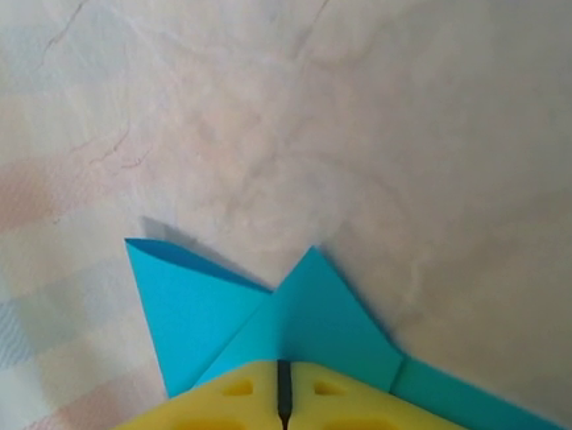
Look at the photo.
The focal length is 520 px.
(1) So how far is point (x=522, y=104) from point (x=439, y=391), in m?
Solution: 0.040 m.
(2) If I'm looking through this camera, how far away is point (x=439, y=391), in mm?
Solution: 70 mm.
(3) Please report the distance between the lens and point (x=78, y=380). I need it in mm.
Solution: 225 mm.
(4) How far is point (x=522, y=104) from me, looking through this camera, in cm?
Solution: 5.0 cm.
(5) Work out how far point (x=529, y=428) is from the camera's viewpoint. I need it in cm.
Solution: 6.2 cm.
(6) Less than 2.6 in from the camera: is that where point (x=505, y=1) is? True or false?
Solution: True.
